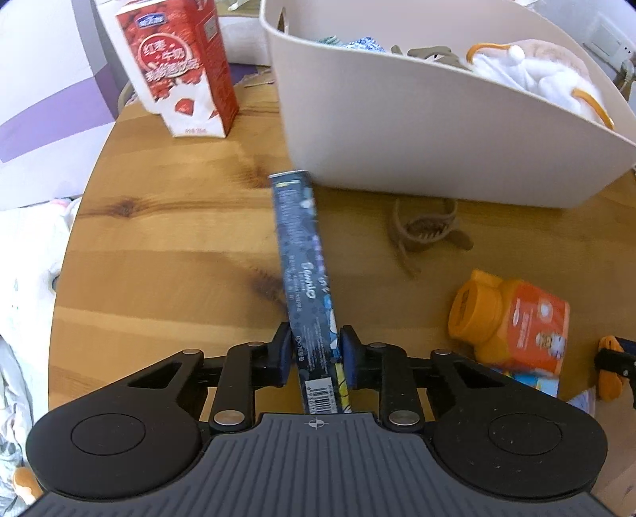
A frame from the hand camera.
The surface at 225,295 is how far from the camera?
17.7 centimeters.
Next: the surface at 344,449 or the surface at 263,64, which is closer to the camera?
The surface at 344,449.
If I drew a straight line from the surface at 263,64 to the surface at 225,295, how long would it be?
23.1 centimeters.
